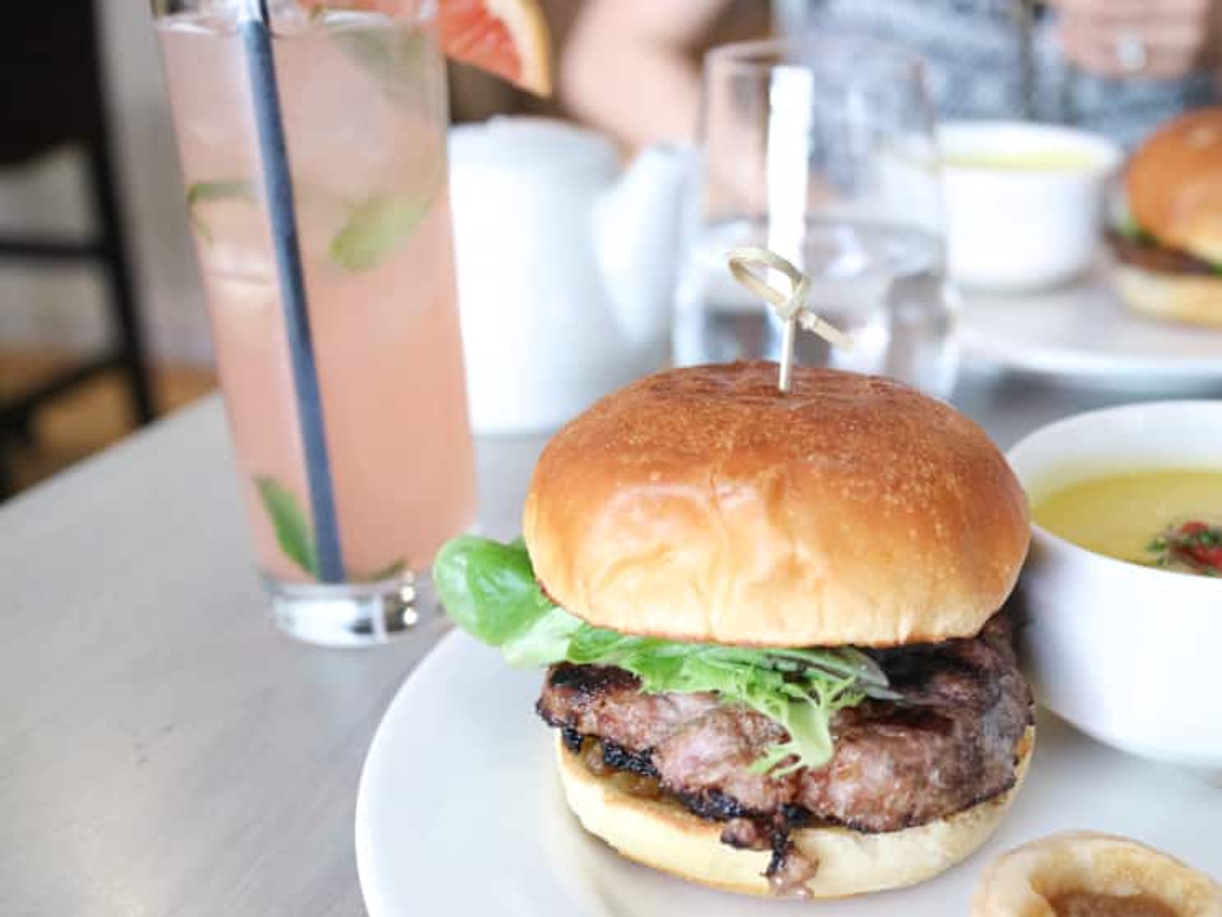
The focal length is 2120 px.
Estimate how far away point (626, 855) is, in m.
0.478
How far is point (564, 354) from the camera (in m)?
0.688
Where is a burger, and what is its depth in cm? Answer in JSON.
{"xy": [767, 625], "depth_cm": 45.3}
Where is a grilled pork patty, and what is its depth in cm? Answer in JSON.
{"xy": [866, 738], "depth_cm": 47.0}
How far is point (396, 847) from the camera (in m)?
0.460
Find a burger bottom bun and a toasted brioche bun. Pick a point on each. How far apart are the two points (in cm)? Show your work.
Burger bottom bun: pixel (822, 845), depth ≈ 46.7 cm
Toasted brioche bun: pixel (777, 510), depth ≈ 45.4 cm
Difference in the image plane ≈ 7.4 cm
Depth difference = 46.7 - 45.4 = 1.3 cm
Straight-line distance = sqrt(difference in the image plane^2 + depth difference^2) = sqrt(7.4^2 + 1.3^2) = 7.5 cm
